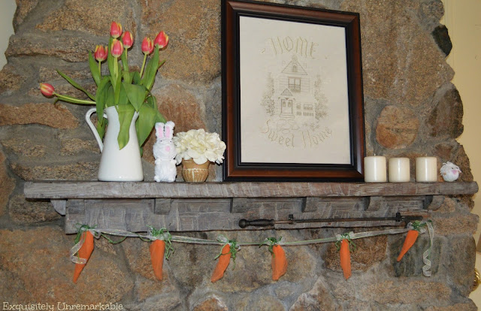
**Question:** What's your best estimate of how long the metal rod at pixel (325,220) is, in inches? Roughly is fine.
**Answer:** Best guess, 25 inches.

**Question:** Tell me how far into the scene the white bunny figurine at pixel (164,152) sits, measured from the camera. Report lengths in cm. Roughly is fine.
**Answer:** About 226 centimeters.

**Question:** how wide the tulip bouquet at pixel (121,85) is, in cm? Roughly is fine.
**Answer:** I'd say 39 centimeters.

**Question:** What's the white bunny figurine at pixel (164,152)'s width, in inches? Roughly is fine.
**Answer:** I'd estimate 3 inches.

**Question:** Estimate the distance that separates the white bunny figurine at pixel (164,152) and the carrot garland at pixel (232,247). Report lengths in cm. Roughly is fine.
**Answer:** 43 centimeters

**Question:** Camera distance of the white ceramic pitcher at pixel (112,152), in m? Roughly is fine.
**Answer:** 2.22 meters from the camera.

